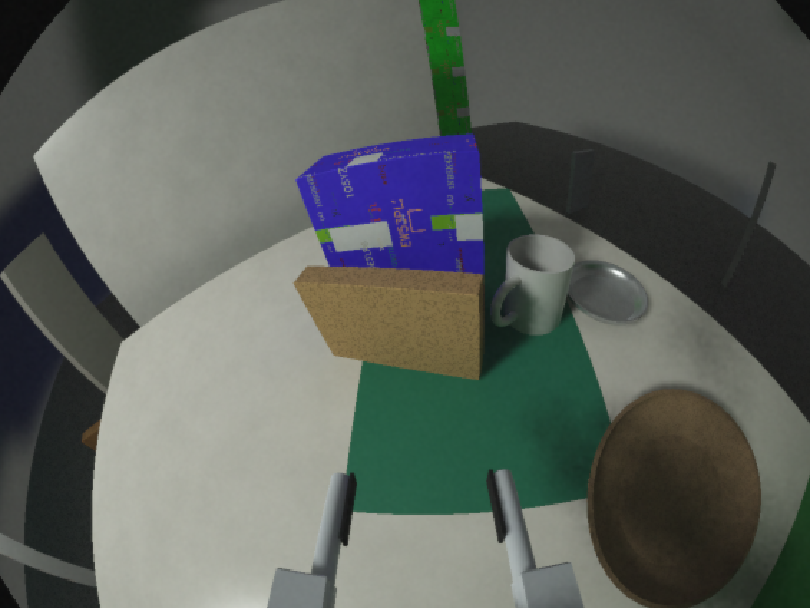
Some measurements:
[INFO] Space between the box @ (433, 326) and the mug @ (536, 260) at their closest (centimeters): 2.2 cm
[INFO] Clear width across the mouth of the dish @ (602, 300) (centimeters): 11.3 cm
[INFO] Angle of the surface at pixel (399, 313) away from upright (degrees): 0°
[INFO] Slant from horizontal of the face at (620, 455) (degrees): 25°
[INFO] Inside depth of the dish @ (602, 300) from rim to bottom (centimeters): 1.6 cm
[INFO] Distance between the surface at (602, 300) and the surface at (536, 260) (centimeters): 10.7 cm
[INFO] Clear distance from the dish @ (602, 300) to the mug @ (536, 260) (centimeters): 1.0 cm
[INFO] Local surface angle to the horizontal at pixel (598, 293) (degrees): 0°
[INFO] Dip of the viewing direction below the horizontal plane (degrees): 42°
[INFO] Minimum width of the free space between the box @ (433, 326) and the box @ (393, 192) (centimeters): 1.4 cm
